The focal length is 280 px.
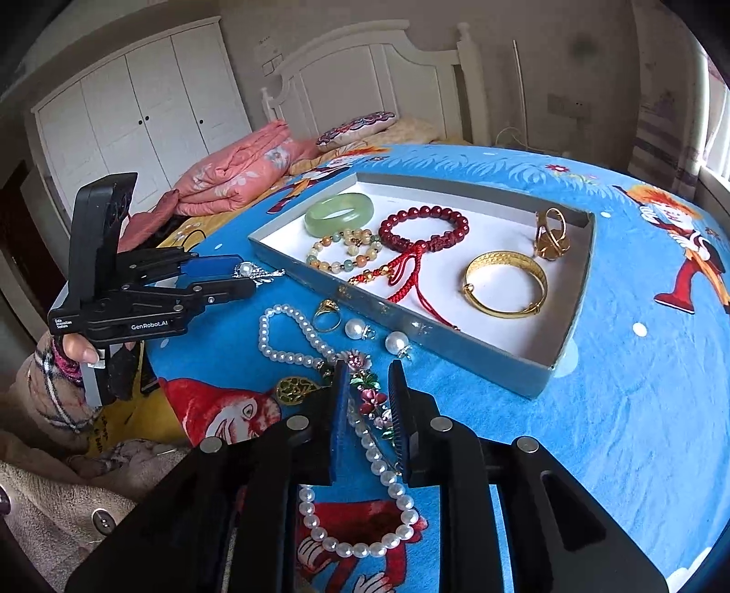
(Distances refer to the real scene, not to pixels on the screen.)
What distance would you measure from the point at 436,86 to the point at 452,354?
4.132 feet

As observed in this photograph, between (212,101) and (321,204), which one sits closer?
(321,204)

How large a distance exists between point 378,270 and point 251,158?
3.799ft

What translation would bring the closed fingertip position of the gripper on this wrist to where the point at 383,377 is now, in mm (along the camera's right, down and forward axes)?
(8, 7, 29)

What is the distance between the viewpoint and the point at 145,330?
5.50 inches

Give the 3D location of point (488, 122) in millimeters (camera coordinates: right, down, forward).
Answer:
(498, -740, 907)

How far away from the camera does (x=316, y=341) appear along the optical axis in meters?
0.18

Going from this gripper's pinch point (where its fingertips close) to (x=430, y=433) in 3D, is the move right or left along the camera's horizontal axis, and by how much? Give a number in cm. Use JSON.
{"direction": "right", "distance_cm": 1.7}

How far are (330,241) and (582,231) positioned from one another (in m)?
0.24

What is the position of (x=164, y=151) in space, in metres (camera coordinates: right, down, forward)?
(-1.555, -1.154, 1.512)

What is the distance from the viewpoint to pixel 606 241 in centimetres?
19.1

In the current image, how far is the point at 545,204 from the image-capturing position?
20.3cm

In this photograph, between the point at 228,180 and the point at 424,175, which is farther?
the point at 228,180

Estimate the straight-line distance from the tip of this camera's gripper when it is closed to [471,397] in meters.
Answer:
0.06

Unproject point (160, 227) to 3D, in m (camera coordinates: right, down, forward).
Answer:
(-1.048, -0.375, 1.107)

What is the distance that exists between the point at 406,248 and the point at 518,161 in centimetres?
31.2

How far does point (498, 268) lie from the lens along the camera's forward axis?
0.641 ft

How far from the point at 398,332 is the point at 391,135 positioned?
1.06 metres

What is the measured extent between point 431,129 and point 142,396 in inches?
53.12

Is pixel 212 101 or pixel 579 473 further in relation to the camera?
pixel 212 101

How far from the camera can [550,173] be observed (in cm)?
31.6

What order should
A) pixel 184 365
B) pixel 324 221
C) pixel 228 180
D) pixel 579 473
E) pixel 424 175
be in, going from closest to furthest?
pixel 579 473
pixel 184 365
pixel 324 221
pixel 424 175
pixel 228 180

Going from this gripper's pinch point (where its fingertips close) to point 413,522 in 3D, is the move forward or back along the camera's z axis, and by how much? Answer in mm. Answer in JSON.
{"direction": "back", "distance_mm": 34}

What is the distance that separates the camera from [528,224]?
0.23 m

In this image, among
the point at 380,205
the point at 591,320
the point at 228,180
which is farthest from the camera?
the point at 228,180

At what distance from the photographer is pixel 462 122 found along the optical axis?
986 mm

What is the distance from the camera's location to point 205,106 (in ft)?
5.15
